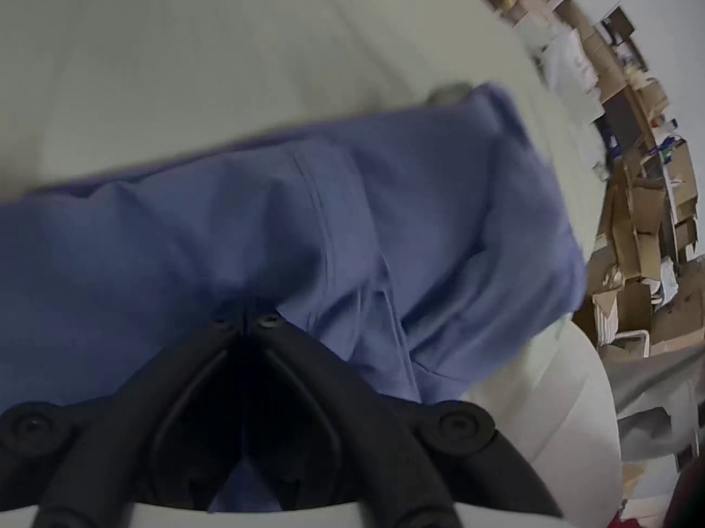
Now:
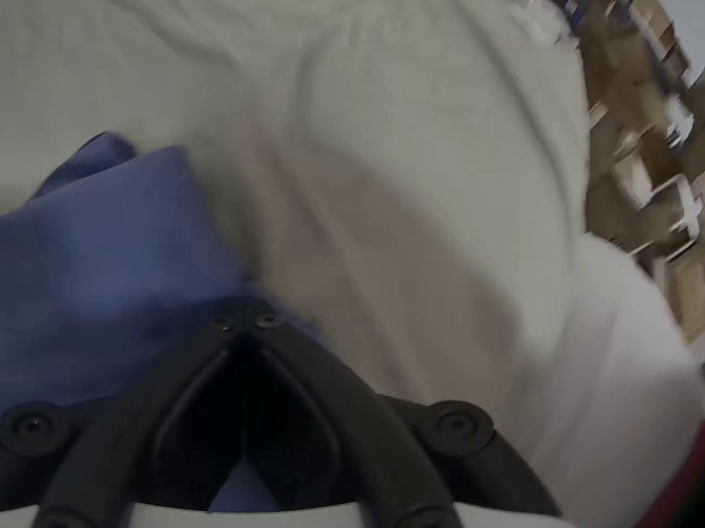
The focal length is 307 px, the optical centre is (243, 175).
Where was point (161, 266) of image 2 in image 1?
[366, 207]
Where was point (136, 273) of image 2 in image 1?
[348, 206]
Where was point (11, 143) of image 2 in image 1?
[209, 40]
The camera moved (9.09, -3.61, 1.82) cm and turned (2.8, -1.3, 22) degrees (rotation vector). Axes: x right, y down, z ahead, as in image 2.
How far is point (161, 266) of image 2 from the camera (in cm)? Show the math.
In image 1: (366, 207)
Lens distortion: small
Without the rotation = (366, 207) rotated by (-2.8, 1.3, -22) degrees = (380, 172)
Shift in x = 380 − 161 = 219 px
Pixels from centre = 380 − 243 = 137 px
Depth = (focal length × move right − pixels from centre × move ahead) ÷ shift = (307 × 9.09 − 137 × 1.82) ÷ 219 = (2790.63 − 249.34) ÷ 219 = 2541.29 ÷ 219 = 11.6 cm
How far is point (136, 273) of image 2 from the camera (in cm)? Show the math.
In image 1: (348, 206)
Lens distortion: too large to triangulate
Depth by eye ≈ 10.7 cm
